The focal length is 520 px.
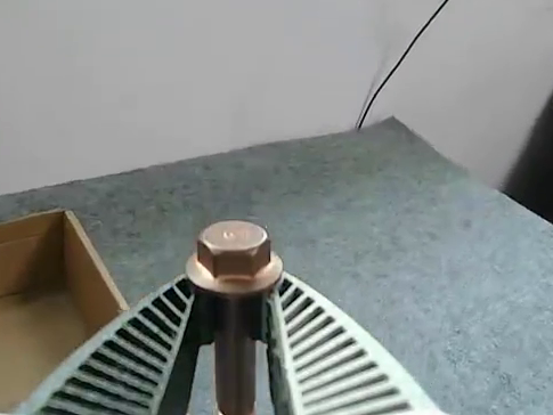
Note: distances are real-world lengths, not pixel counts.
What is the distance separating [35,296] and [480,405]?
34.8 centimetres

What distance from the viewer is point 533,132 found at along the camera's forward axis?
3.819 feet

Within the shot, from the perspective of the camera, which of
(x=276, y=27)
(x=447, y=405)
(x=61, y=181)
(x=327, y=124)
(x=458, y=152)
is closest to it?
(x=447, y=405)

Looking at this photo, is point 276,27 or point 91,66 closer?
point 91,66

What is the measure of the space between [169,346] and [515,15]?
913mm

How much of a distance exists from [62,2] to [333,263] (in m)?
0.340

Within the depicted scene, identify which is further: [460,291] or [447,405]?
[460,291]

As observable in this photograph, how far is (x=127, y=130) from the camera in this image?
541 millimetres

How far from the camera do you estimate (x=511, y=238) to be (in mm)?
626

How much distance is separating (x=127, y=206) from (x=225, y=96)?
7.13 inches

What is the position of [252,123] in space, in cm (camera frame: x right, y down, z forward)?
(-3.0, -10.5, 64.4)

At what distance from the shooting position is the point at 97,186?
0.517 meters

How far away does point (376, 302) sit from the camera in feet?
1.550

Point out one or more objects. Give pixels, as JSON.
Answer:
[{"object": "bolt", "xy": [234, 252]}]

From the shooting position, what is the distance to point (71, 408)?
3.22 inches

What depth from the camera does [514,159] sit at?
1.185m

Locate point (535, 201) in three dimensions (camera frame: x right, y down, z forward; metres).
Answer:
(0.698, -0.018, 1.461)

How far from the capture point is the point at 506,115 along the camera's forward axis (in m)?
1.040
